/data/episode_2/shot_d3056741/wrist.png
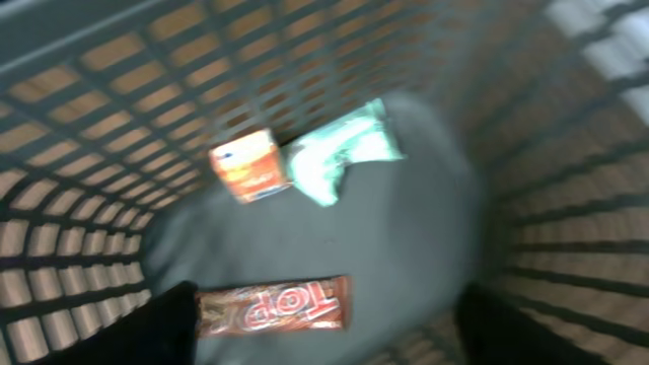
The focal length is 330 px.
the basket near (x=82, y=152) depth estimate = 8.7 inches
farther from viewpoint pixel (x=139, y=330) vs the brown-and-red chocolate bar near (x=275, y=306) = The brown-and-red chocolate bar near (x=275, y=306)
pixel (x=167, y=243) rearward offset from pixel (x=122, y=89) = 6.2 inches
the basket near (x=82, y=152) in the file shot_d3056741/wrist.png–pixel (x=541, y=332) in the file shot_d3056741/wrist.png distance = 10.4 inches
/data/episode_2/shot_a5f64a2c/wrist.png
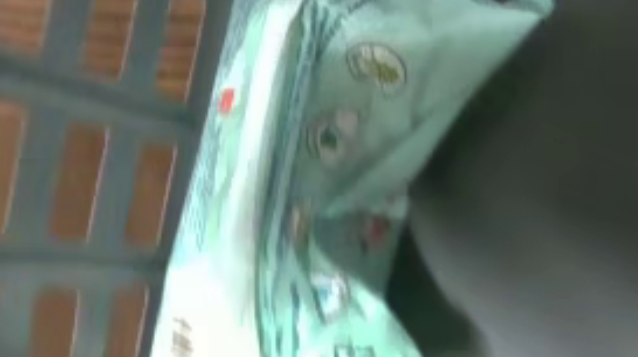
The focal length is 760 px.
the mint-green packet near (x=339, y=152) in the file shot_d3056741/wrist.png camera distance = 13.0 inches
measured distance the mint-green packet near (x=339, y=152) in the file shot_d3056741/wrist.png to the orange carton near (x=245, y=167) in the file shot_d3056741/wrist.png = 3.7 inches
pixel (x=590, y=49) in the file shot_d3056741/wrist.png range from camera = 7.7 inches
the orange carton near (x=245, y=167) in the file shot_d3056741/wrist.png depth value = 11.7 inches
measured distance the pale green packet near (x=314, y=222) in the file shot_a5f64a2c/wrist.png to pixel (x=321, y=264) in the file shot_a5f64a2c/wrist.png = 0.4 inches
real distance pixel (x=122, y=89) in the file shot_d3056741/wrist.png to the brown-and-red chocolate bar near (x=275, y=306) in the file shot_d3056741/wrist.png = 9.0 inches
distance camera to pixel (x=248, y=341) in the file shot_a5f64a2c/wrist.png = 5.7 inches
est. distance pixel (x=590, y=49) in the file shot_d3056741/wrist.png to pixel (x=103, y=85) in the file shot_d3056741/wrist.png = 11.3 inches
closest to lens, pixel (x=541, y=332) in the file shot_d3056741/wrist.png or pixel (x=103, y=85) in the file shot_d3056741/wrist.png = Pixel (x=541, y=332) in the file shot_d3056741/wrist.png
